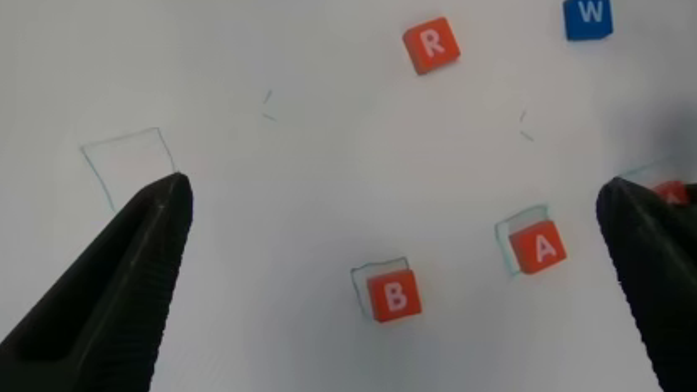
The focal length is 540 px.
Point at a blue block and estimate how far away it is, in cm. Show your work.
Pixel: (590, 15)
Edge pixels: (563, 17), (612, 17)
Size in pixels = 612 - 563 = 49 px
True size ≈ 3.6 cm
Depth = focal length × true size / size in pixels = 540 × 3.6 / 49 = 39.7 cm
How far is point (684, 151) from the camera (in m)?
0.422
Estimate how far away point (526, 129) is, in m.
0.398
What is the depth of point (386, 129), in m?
0.377
